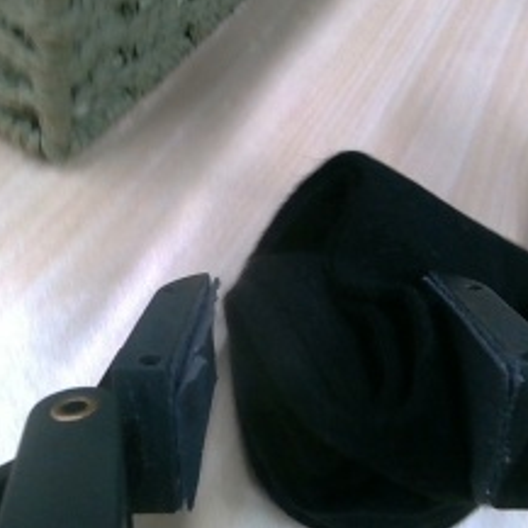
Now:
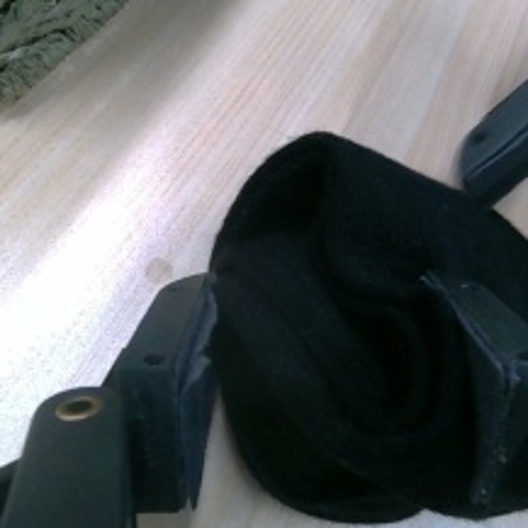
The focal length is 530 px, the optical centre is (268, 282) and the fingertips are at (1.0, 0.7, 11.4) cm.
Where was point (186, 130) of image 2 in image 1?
[236, 182]
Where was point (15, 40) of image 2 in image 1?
[87, 99]
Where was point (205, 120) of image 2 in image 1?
[254, 173]
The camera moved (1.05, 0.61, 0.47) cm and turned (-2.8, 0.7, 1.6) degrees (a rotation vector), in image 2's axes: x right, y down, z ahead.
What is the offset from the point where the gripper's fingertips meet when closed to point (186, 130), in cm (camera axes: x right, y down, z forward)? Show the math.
Same point in image 1: (236, 182)
Lens distortion: small
Corrected for the turn = (236, 182) rotated by (2.8, -0.7, -1.6) degrees = (226, 156)
Parallax in x = 226 - 186 = 40 px
Pixels from centre = 226 - 268 = -42 px
Depth = (focal length * move right - pixels from centre * move ahead) / parallax = (530 * 1.05 - (-42) * 0.47) / 40 = (556.5 - (-19.74)) / 40 = 576.24 / 40 = 14.4 cm
Right of the camera = (x - centre x) * depth / focal length = (186 - 268) * 14.4 / 530 = -2.2 cm
Down from the camera = (y - centre y) * depth / focal length = (130 - 282) * 14.4 / 530 = -4.1 cm
From the fingertips = (right, down, depth) - fingertips = (-2.2, -4.1, 14.4) - (1.0, 0.7, 11.4) = (-3.2, -4.8, 3.0) cm
Is that point where the fingertips would close? no
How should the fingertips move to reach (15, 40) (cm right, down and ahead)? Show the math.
Same point in image 1: (87, 99)
Lens distortion: small
Corrected for the turn = (87, 99) rotated by (2.8, -0.7, -1.6) degrees = (71, 74)
Parallax in x = 71 - 15 = 56 px
Pixels from centre = 71 - 268 = -197 px
Depth = (focal length * move right - pixels from centre * move ahead) / parallax = (530 * 1.05 - (-197) * 0.47) / 56 = (556.5 - (-92.59)) / 56 = 649.09 / 56 = 11.6 cm
Right of the camera = (x - centre x) * depth / focal length = (15 - 268) * 11.6 / 530 = -5.5 cm
Down from the camera = (y - centre y) * depth / focal length = (40 - 282) * 11.6 / 530 = -5.3 cm
From the fingertips = (right, down, depth) - fingertips = (-5.5, -5.3, 11.6) - (1.0, 0.7, 11.4) = (-6.5, -6.0, 0.2) cm
Is that point where the fingertips would close? no
